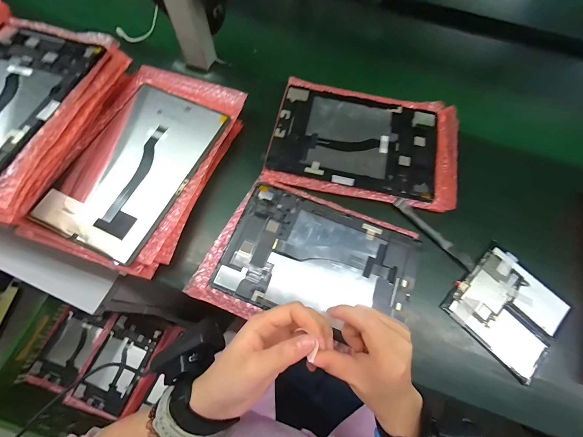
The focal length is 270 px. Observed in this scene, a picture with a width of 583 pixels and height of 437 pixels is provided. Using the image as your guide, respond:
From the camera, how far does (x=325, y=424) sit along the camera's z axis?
1.304 feet

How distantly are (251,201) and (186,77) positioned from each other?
0.241m

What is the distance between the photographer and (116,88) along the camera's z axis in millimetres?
405

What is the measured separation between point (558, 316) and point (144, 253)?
0.532 m

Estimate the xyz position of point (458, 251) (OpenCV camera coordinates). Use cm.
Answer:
(23.4, 4.7, 37.4)

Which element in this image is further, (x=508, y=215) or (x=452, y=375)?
(x=508, y=215)

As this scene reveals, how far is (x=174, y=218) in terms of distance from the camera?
34.3 centimetres

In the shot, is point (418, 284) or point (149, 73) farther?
point (149, 73)

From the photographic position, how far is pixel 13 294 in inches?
33.27

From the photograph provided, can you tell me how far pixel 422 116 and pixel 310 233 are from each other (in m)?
0.268

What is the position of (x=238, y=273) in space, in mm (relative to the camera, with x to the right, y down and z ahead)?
(-70, 73, 352)

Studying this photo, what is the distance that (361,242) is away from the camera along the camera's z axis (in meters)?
0.369

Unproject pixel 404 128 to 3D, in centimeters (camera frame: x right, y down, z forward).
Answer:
(17.9, -14.2, 42.3)

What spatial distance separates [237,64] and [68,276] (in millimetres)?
558

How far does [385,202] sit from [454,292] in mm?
149

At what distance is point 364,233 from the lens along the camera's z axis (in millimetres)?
373

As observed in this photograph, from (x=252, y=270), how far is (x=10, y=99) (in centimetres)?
37.9

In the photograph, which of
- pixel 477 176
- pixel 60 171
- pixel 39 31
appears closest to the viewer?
pixel 60 171

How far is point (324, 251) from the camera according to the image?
36.3cm

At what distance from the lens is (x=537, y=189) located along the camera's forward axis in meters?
0.489

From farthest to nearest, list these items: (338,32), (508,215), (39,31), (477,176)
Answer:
(338,32)
(477,176)
(508,215)
(39,31)

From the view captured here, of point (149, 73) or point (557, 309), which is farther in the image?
point (149, 73)

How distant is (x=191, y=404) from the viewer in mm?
226
